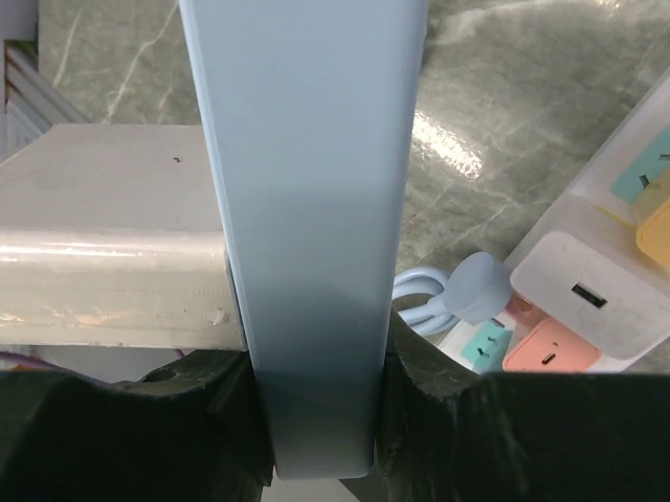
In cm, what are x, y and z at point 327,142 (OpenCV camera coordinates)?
(-0.2, -1.3, 5.1)

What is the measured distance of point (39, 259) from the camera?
66 mm

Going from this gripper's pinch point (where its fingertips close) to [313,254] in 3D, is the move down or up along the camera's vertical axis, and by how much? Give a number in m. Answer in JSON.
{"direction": "up", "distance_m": 0.018}

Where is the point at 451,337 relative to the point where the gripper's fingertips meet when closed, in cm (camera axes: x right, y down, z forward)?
(7.3, 3.7, 10.7)

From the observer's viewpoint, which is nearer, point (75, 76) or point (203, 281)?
point (203, 281)

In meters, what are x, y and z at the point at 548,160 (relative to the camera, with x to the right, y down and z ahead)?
(0.111, -0.048, 0.222)

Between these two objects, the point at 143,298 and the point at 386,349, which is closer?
the point at 143,298

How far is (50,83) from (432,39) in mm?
432

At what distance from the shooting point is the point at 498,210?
0.244 meters

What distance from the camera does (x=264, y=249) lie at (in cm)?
6.1

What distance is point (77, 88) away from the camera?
0.422 m

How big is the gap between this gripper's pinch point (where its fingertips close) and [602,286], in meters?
0.101

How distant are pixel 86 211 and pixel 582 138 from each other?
224mm

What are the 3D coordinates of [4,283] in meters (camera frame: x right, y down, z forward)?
(-0.057, 0.006, 0.068)

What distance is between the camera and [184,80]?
34.0cm

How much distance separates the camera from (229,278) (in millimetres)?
68

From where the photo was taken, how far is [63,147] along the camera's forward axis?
9.4 cm

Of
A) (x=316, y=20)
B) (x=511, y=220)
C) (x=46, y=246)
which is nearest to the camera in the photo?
(x=316, y=20)

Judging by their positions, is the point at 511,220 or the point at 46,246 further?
the point at 511,220

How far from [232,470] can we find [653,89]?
0.231m

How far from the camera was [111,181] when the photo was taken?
0.262 feet

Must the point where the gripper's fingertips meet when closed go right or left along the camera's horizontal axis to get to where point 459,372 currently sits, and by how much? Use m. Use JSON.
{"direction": "right", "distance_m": 0.028}

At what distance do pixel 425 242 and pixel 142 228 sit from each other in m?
0.227

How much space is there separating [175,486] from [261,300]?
0.099 ft

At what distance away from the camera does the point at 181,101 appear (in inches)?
13.81

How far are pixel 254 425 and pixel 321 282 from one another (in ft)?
0.167

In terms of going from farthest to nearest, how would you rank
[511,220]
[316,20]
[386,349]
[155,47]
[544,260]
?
[155,47], [511,220], [544,260], [386,349], [316,20]
